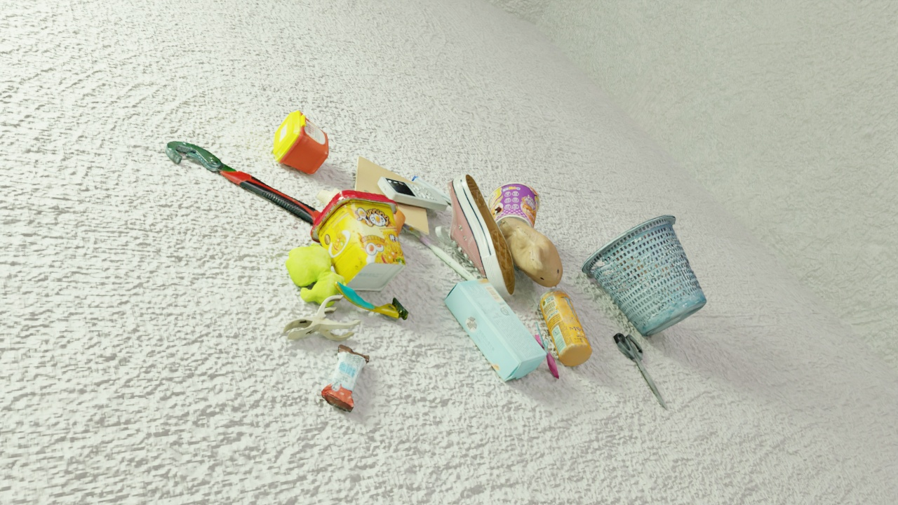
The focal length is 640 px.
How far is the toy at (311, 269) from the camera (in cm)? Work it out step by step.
Edges: (292, 248), (322, 302)
Physical size ~ 8.6 cm
Size in pixels = sqrt((322 - 292)**2 + (302 - 248)**2) = 62 px
Depth = focal length * physical size / size in pixels = 640 * 8.6 / 62 = 88.8 cm
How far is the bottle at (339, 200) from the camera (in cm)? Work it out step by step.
Edges: (312, 224), (405, 217)
Physical size ~ 15.4 cm
Size in pixels = sqrt((405 - 312)**2 + (224 - 217)**2) = 93 px
Depth = focal length * physical size / size in pixels = 640 * 15.4 / 93 = 106.0 cm
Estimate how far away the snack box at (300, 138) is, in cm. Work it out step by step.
Edges: (278, 126), (323, 163)
Physical size ~ 10.0 cm
Size in pixels = sqrt((323 - 278)**2 + (163 - 126)**2) = 58 px
Depth = focal length * physical size / size in pixels = 640 * 10.0 / 58 = 110.3 cm
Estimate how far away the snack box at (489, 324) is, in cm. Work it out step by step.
Edges: (458, 282), (528, 374)
Physical size ~ 18.5 cm
Size in pixels = sqrt((528 - 458)**2 + (374 - 282)**2) = 116 px
Depth = focal length * physical size / size in pixels = 640 * 18.5 / 116 = 102.1 cm
